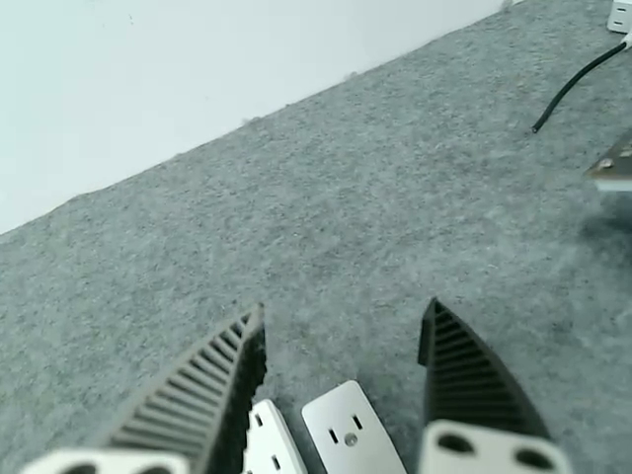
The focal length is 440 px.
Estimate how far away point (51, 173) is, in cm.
40.0
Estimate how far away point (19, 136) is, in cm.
37.3
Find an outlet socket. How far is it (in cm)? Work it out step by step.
Location: (341, 434)
Endpoints: (320, 455), (382, 424)
Apparent span = √((382 - 320)² + (455 - 424)²) = 69 px
Actual span ≈ 2.9 cm
Depth = focal length · actual span / apparent span = 440 · 2.9 / 69 = 18.5 cm
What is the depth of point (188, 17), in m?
0.363
